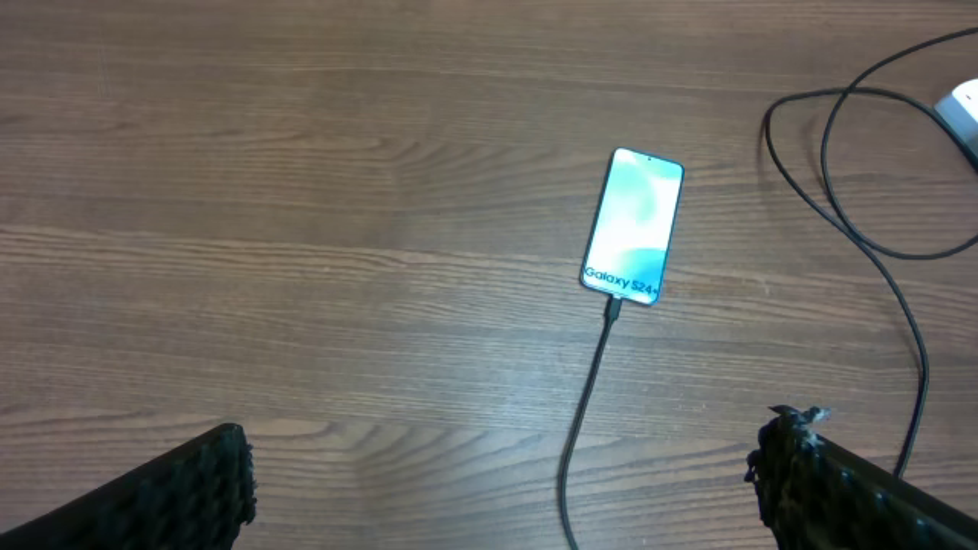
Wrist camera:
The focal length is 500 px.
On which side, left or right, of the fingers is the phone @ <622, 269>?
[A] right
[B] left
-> [A] right
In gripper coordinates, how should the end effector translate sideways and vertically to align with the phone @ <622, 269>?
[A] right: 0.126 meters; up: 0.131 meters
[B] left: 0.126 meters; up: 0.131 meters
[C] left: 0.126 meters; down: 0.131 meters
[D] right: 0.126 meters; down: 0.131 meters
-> [D] right: 0.126 meters; down: 0.131 meters
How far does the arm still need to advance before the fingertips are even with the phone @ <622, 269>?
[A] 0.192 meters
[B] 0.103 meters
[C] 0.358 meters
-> [C] 0.358 meters
